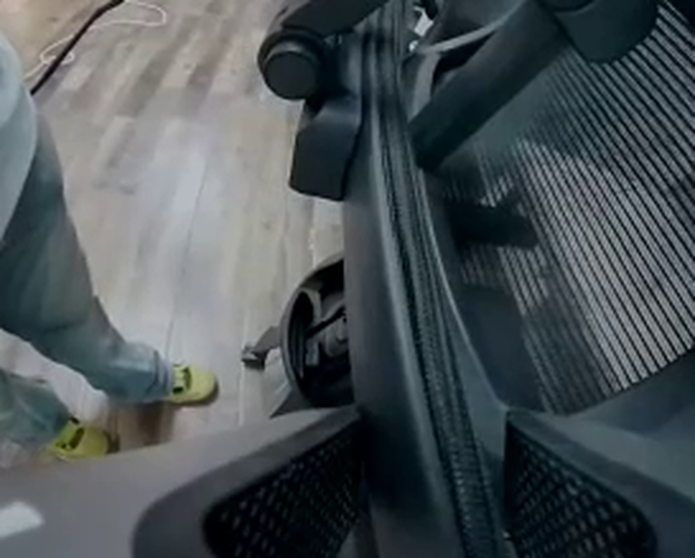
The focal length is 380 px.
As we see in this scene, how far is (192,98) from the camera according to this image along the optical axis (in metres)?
1.477

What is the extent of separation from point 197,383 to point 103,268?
0.435 meters

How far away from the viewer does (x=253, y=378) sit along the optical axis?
1036 millimetres

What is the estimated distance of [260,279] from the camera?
1.186 m

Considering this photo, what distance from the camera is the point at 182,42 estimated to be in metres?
1.635

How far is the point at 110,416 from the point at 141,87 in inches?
48.39

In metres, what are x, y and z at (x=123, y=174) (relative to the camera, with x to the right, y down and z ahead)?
(-0.758, -0.325, 1.225)

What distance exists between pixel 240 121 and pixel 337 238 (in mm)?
650

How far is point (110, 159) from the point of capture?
1234 mm

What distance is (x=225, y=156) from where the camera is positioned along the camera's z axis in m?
1.379

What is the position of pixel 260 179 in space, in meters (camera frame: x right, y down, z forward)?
(-0.317, -0.348, 1.372)

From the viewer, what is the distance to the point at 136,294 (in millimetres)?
1062

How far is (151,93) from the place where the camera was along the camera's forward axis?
4.688 ft

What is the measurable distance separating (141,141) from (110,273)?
0.528m

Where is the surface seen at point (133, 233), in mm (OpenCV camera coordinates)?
(-651, -124, 1142)

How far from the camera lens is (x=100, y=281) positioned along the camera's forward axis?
1.045 metres
